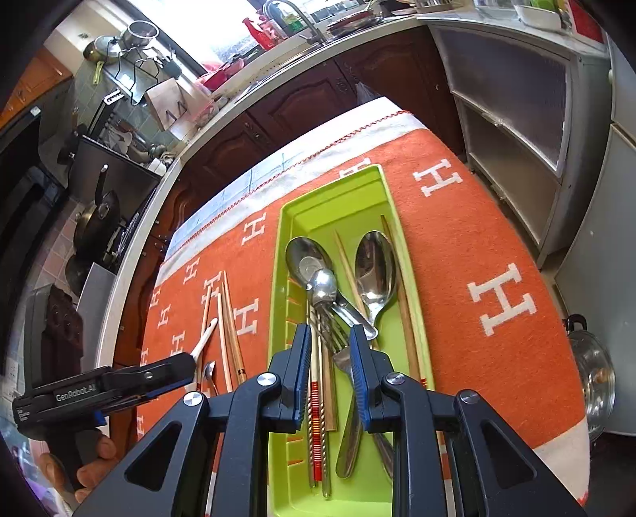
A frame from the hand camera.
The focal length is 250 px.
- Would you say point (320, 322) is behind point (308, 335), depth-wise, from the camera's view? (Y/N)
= Y
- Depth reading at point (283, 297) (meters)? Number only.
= 0.211
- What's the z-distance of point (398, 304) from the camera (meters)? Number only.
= 0.191
